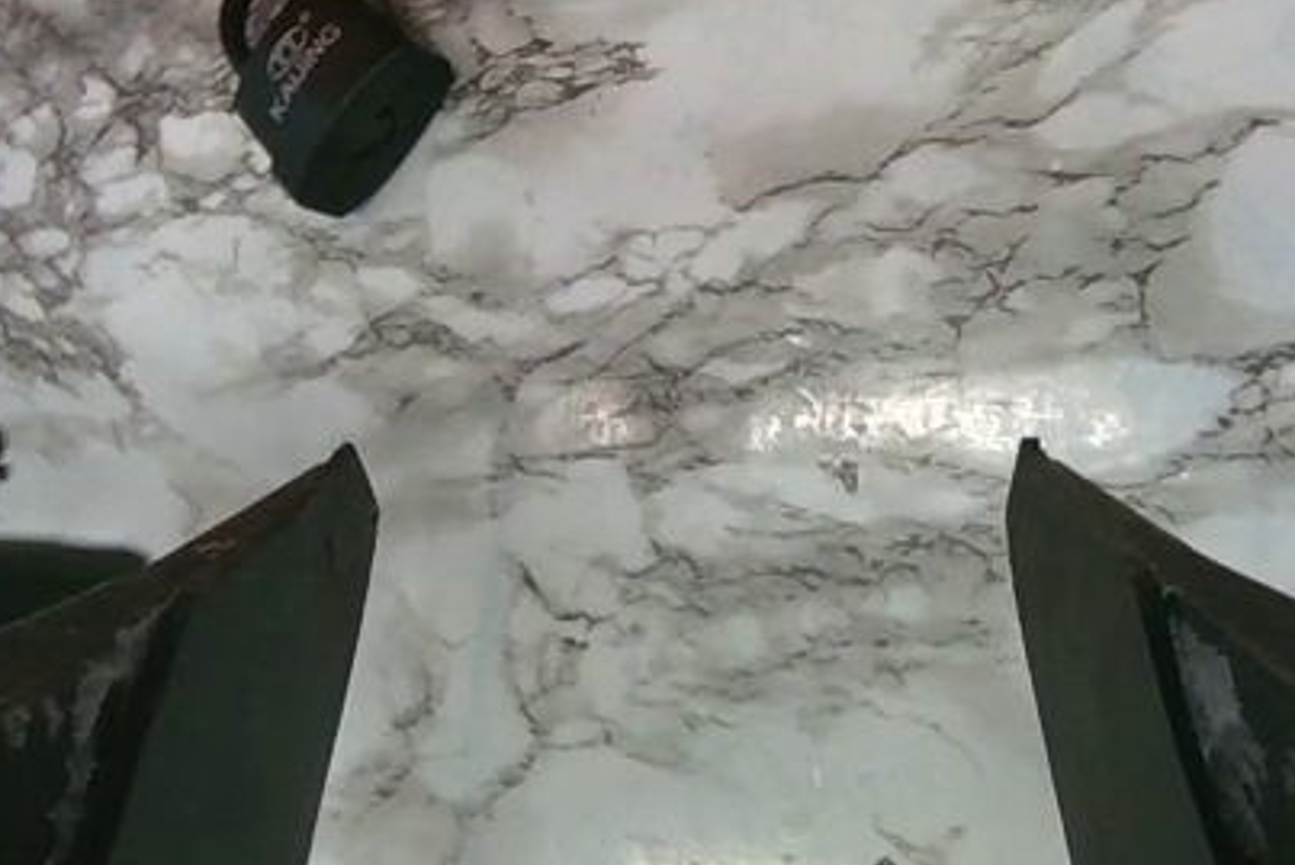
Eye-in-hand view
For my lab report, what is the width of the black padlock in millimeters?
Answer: Somewhere near 52 mm.
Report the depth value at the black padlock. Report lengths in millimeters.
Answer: About 342 mm from the camera.
